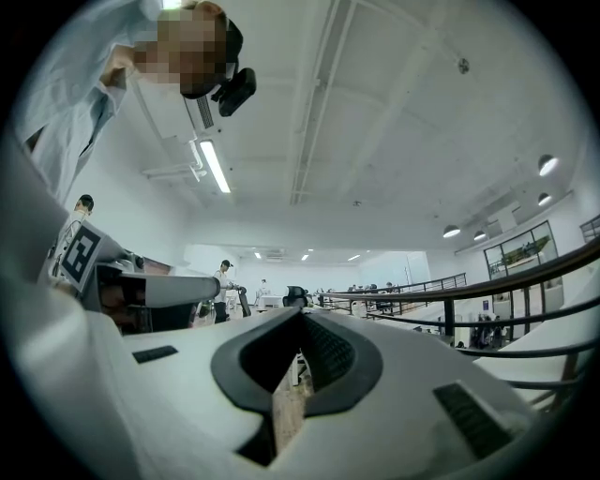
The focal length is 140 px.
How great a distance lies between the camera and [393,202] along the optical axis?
3.978m

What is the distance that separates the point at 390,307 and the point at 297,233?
3.984 meters

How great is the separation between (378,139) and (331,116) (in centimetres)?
94.3

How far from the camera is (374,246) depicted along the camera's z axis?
154.20 inches

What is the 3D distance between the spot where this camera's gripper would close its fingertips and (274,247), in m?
3.537

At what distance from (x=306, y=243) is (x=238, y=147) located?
2.660m

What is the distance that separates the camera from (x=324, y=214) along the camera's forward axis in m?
3.967

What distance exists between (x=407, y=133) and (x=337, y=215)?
263.3cm

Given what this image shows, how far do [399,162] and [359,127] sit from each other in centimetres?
135.7

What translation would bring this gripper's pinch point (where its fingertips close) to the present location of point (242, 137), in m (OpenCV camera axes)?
(-1.025, -1.828, 1.958)

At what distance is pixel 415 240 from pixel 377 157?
11.102 feet

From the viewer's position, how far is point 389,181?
3.183 metres

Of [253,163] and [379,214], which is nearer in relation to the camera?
[253,163]

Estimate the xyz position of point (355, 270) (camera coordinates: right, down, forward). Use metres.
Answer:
(2.470, 1.446, 6.119)

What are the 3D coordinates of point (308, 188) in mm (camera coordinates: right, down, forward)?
(198, -1312, 3607)

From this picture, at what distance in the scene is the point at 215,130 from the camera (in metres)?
1.793

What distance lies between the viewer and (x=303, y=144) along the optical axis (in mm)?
2138

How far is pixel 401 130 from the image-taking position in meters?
1.891

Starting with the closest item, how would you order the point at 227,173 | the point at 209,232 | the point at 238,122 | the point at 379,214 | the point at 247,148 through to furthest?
the point at 238,122, the point at 247,148, the point at 227,173, the point at 209,232, the point at 379,214

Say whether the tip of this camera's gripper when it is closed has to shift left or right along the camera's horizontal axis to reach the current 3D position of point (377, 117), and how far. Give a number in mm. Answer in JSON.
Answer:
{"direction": "right", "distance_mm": 1284}

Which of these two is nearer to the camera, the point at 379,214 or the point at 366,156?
the point at 366,156

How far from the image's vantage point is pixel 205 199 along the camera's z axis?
342.2 cm

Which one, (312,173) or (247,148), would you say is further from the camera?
(312,173)

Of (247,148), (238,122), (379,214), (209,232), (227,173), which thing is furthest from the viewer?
(379,214)

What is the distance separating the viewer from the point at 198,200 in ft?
10.667

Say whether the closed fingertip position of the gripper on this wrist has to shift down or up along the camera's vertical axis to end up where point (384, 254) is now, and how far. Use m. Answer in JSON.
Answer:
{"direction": "down", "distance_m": 0.650}

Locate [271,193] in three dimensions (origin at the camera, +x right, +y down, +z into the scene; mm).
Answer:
(-793, -1196, 3613)
